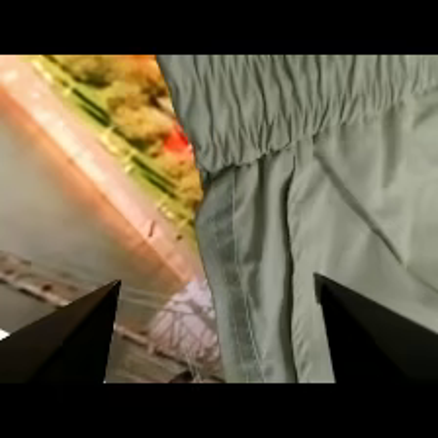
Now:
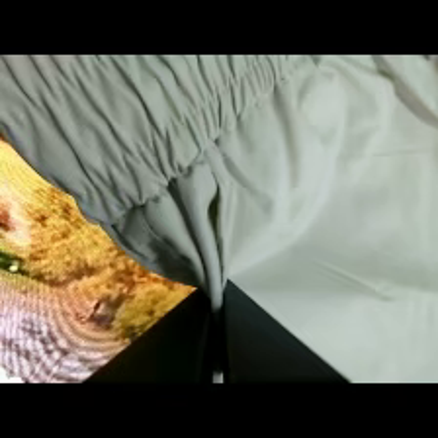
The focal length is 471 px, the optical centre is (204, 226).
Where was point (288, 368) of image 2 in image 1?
on the gripper
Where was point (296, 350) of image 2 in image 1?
on the gripper
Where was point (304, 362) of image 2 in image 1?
on the gripper
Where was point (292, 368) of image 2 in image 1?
on the gripper
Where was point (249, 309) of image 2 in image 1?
on the gripper
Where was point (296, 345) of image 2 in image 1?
on the gripper
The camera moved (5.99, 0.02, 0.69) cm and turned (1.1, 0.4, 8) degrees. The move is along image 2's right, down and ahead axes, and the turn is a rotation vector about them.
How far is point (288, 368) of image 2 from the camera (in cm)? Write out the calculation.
Same point in image 1: it moves with the camera, so can't triangulate
Estimated depth: about 12.0 cm
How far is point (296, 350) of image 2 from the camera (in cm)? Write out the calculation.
Same point in image 1: it moves with the camera, so can't triangulate
Estimated depth: about 12.7 cm
